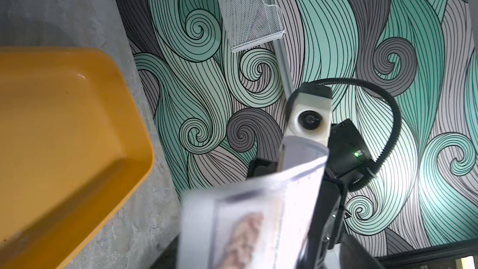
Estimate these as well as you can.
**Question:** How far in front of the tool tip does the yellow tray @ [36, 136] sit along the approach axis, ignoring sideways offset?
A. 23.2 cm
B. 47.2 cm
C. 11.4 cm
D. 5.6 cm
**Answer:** A.

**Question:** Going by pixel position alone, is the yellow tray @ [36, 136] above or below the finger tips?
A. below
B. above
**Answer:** B.

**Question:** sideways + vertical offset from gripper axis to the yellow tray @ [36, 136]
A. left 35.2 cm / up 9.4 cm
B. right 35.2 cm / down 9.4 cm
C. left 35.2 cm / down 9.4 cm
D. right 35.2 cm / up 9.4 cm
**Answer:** C.

